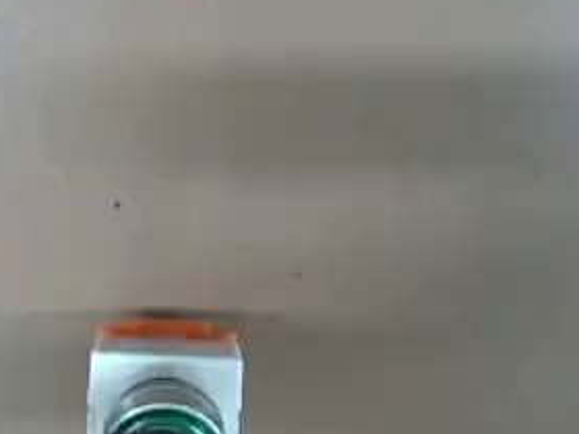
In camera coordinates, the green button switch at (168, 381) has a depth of 0.187 m.
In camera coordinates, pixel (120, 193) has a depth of 0.221 m.
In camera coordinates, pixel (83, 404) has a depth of 0.230 m.
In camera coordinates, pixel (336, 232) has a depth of 0.232 m.
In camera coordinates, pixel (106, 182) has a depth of 0.220 m.
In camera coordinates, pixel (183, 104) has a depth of 0.220 m.
